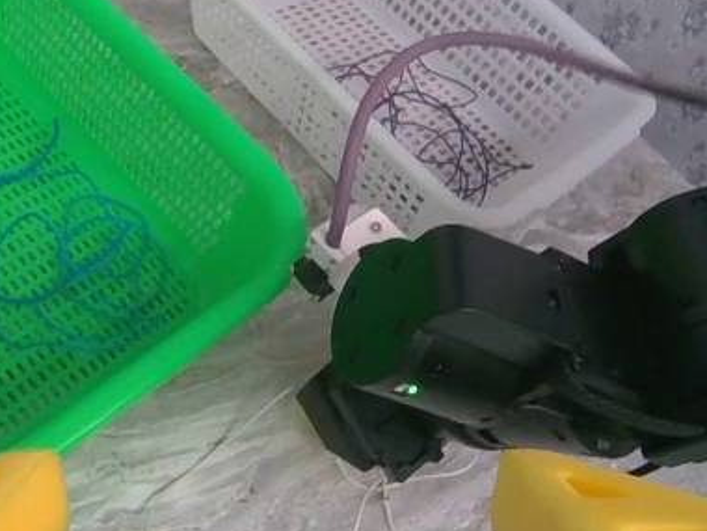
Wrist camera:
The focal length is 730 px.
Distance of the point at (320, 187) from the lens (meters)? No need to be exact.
0.56 meters
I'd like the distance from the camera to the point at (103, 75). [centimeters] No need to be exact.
46 centimeters
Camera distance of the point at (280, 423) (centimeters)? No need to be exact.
45 centimeters
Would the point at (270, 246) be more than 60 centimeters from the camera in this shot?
no
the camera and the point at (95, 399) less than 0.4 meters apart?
yes
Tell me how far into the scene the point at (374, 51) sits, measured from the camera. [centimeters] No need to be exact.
67 centimeters
